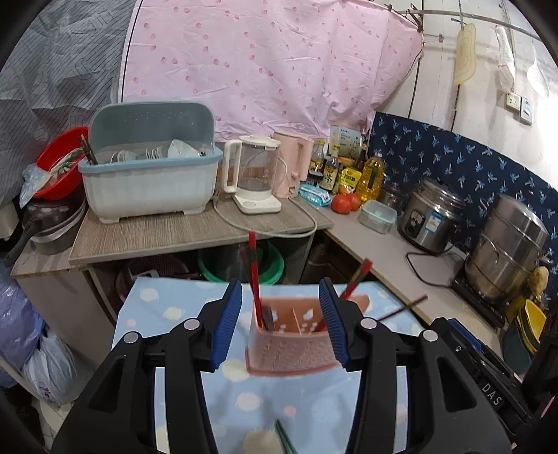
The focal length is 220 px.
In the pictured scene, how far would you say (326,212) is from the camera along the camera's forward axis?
84.4 cm

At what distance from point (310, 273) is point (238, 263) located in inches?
14.01

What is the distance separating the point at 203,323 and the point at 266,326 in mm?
233

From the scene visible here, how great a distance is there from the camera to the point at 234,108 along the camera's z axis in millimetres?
708

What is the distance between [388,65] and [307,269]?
1.189 m

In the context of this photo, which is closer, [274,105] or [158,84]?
[158,84]

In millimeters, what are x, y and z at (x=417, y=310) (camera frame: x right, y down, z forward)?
(366, 223, 454)

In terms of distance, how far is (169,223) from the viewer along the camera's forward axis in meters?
0.524

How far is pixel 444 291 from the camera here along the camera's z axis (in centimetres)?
52.0

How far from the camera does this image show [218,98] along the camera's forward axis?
654mm

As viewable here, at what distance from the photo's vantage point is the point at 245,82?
2.175 feet

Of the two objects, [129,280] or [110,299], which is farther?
[129,280]

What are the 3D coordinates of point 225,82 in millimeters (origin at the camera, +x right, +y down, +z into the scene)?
(-193, -516, 630)

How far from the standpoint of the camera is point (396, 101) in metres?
1.009

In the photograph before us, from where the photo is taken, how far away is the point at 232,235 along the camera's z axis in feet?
1.783

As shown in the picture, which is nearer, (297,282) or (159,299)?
(159,299)

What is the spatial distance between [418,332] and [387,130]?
3.479 ft
